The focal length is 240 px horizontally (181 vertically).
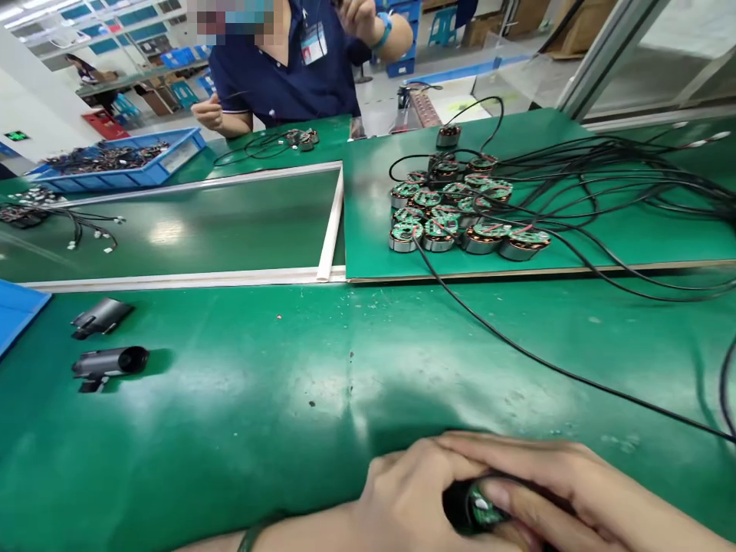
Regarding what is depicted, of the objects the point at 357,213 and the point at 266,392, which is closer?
the point at 266,392

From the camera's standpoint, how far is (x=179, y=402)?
0.882 feet

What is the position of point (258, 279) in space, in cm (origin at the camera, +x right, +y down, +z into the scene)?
(-19.0, 0.9, 39.0)

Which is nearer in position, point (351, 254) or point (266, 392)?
point (266, 392)

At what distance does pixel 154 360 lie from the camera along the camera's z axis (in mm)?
312

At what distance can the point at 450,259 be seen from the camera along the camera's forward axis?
32.8cm

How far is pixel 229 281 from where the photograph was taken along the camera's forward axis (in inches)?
15.40

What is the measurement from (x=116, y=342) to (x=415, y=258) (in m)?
0.504

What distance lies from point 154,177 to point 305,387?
91.2cm

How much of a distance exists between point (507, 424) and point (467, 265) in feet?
0.709

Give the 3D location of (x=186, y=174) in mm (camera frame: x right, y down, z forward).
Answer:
(-636, -478, 741)

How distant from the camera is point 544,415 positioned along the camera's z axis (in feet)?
0.863

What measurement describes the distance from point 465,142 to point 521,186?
20.9cm

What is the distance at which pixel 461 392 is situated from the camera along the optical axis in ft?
0.899

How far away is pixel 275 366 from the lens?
297 millimetres

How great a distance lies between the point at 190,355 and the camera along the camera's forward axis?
12.36 inches

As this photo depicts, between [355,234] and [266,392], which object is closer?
[266,392]

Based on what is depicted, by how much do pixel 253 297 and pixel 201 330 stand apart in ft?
0.342

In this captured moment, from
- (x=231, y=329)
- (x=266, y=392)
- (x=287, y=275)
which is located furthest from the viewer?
(x=287, y=275)

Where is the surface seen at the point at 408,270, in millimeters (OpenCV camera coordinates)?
(49, -9, 323)

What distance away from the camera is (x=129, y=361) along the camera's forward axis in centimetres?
29.5

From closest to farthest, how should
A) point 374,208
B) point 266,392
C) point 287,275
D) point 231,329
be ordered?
point 266,392 < point 231,329 < point 287,275 < point 374,208

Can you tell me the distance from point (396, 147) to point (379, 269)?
0.507 meters
